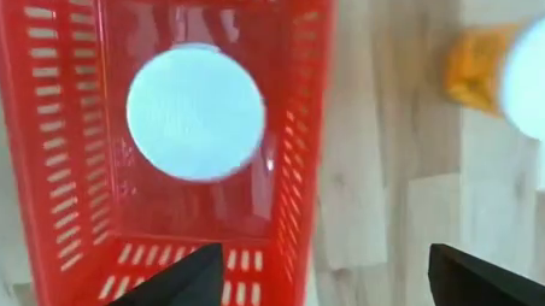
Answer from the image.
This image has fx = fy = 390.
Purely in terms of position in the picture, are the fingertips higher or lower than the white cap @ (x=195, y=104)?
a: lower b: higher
a
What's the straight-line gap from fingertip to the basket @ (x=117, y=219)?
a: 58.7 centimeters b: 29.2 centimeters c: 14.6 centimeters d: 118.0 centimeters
c
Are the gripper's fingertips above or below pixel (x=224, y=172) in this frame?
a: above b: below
b
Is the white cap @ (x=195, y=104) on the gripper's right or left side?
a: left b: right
a
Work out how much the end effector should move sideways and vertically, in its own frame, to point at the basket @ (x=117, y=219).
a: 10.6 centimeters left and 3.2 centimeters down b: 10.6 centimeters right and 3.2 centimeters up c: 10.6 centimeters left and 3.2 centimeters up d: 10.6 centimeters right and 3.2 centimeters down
a
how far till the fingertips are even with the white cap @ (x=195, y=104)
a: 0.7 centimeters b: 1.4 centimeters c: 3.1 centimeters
c
